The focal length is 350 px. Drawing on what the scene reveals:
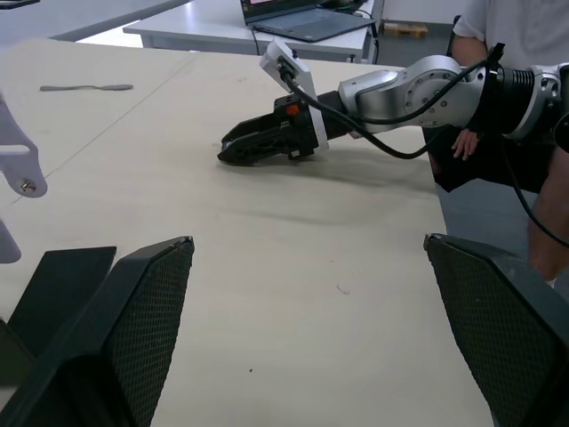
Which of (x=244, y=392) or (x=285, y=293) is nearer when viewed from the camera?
(x=244, y=392)

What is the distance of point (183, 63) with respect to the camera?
642 mm

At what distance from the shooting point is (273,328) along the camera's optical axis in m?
0.226

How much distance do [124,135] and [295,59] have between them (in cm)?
22.9

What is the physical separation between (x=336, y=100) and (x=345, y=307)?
0.215m

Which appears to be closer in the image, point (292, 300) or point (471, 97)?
point (292, 300)

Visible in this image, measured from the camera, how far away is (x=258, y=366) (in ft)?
0.673

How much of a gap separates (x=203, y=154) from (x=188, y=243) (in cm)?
31.1

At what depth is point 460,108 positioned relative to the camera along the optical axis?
32.3cm

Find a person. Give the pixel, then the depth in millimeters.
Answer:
[525, 54], 817 millimeters

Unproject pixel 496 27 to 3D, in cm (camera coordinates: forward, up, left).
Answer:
(84.1, 45.5, -53.6)

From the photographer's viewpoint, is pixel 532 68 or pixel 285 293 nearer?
pixel 285 293

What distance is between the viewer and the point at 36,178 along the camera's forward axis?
0.640 ft

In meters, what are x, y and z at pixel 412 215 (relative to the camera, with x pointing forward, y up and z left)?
(0.319, -0.003, -0.122)

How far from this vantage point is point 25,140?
0.596 ft

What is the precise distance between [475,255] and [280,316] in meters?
0.172

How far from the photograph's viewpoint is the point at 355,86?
35.0 centimetres

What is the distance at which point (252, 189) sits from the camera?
345 mm
